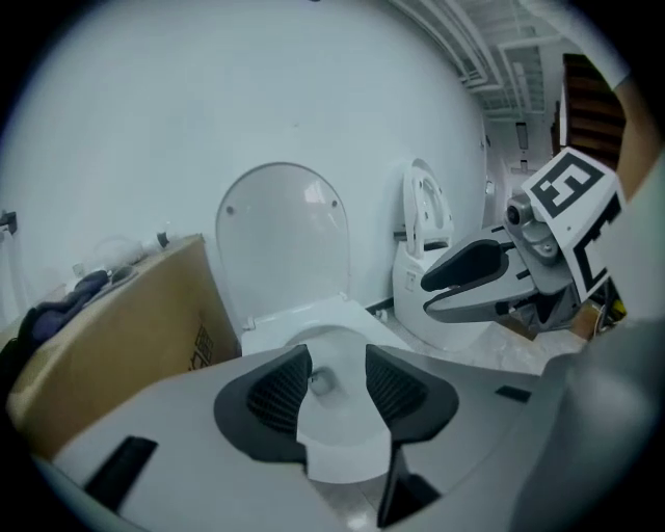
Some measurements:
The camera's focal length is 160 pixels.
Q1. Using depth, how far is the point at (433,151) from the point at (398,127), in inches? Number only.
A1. 16.4

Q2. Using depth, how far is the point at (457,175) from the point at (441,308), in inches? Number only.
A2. 68.6

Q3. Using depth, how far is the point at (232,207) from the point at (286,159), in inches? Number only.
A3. 13.5

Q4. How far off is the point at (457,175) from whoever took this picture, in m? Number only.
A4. 1.149

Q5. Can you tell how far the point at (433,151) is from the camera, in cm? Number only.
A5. 89.6

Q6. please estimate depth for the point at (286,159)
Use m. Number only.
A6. 0.512

